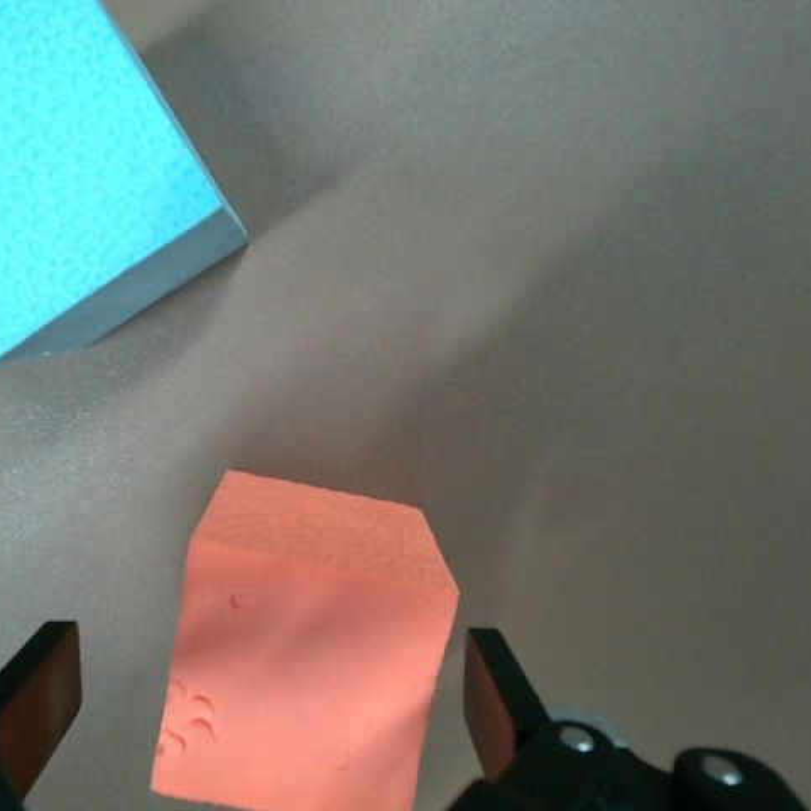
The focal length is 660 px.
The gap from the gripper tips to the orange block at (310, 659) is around 0.026 m.
